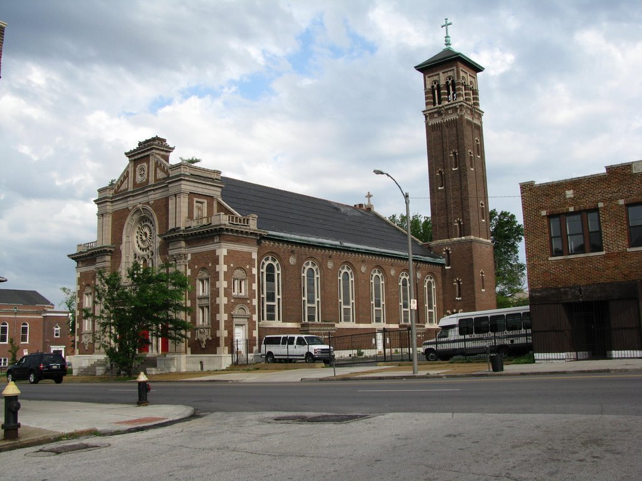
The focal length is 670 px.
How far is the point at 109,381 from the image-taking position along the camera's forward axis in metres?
37.2

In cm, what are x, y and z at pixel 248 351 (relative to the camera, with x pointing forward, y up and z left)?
(4303, -713, 467)

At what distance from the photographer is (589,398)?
13461 millimetres

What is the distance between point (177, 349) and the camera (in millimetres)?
43812

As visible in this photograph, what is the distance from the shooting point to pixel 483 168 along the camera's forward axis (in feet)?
216

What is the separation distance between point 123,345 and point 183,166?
1291cm

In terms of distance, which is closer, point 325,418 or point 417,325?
point 325,418

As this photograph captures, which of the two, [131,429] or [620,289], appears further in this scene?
[620,289]

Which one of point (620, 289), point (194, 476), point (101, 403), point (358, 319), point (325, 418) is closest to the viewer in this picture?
point (194, 476)

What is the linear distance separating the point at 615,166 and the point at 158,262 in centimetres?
3104

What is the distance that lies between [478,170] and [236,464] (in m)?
59.0

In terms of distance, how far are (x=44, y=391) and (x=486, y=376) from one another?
59.7ft

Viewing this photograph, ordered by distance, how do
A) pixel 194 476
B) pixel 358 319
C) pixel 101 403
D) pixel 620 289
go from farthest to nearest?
1. pixel 358 319
2. pixel 620 289
3. pixel 101 403
4. pixel 194 476

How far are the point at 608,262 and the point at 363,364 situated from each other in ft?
48.3

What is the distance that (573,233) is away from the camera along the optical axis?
28.6 metres

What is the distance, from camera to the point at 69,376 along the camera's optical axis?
46.8m

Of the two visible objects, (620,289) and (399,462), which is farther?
(620,289)

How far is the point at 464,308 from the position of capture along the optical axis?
61.6m

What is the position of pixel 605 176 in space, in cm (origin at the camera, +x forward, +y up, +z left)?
(2781, 265, -1187)

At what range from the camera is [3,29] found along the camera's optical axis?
20562mm

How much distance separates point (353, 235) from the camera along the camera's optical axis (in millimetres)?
57625

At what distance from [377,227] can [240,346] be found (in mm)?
24799

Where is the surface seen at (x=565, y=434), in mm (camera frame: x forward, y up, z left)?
(9562, -2779, -3506)
